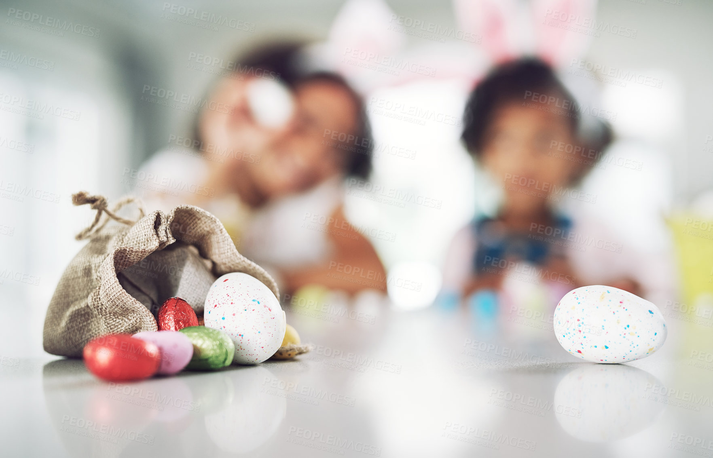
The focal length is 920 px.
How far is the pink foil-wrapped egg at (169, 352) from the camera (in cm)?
39.2
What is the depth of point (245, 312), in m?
0.424
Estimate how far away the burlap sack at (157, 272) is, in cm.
44.5
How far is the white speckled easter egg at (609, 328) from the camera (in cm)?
43.1
